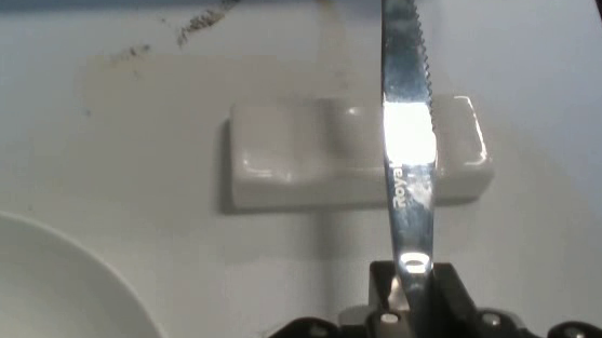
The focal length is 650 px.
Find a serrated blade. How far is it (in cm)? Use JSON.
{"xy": [407, 120], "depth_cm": 19.1}
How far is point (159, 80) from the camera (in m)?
0.282
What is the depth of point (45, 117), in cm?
27.0
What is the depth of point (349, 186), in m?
0.252
